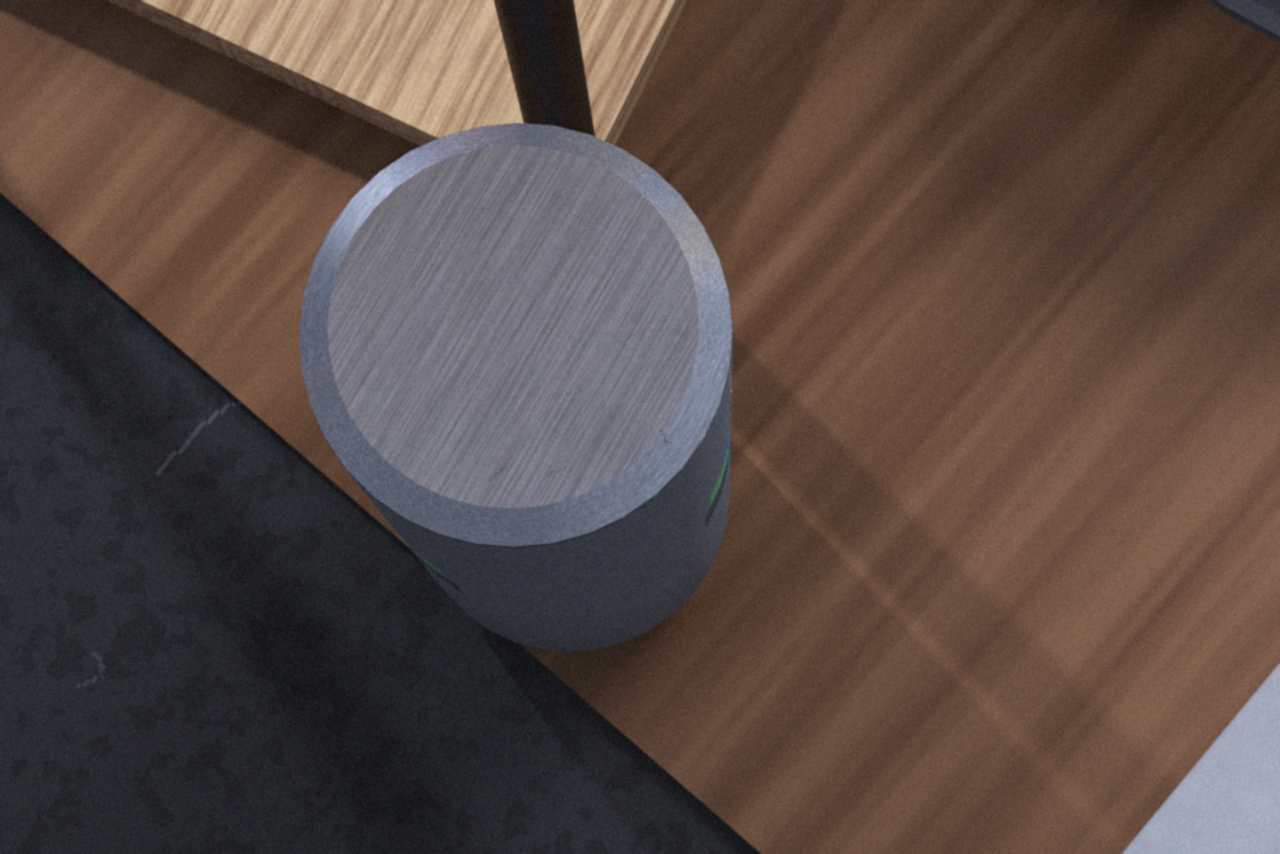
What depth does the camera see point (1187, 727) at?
The camera is 17.7 inches from point (1187, 727).
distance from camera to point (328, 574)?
I'd estimate 18.1 inches.
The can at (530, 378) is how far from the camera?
That's 12.9 inches.
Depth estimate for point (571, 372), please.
The depth is 12.9 inches.
